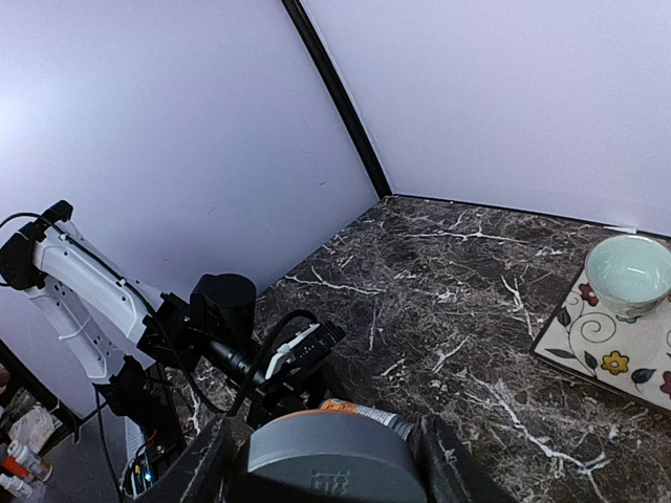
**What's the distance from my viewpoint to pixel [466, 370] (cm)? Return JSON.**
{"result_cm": 40.4}

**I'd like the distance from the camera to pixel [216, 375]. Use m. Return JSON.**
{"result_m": 0.620}

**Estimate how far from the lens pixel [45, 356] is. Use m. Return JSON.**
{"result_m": 0.613}

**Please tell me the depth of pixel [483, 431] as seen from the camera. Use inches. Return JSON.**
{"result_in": 12.9}

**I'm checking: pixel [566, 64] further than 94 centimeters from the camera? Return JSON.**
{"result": false}

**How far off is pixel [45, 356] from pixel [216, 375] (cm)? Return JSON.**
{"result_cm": 42.6}

